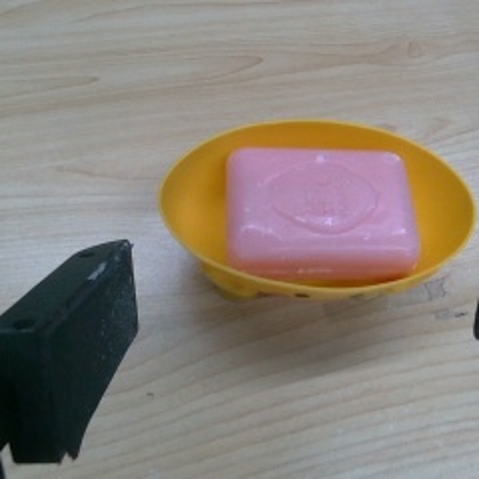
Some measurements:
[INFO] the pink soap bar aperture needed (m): 0.074
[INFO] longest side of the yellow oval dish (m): 0.126
